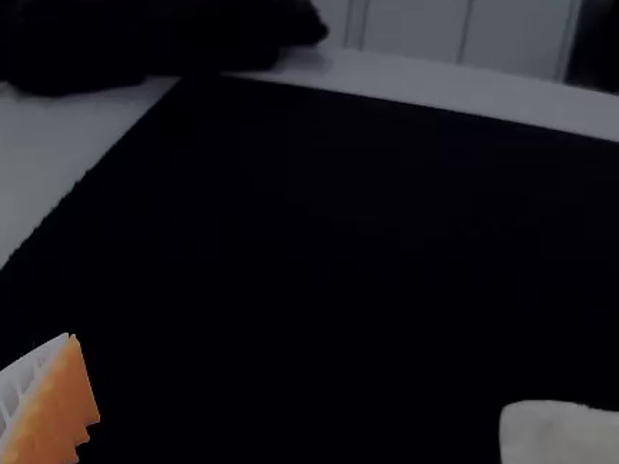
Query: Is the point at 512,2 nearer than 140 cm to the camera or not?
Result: nope
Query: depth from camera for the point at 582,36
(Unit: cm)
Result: about 394.5 cm
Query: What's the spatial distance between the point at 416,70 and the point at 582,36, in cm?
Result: about 328.4 cm
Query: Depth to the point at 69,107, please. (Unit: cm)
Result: about 80.8 cm
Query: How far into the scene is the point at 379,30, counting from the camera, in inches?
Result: about 140.4 in
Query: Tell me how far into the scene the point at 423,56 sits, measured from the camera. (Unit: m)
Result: about 3.588 m
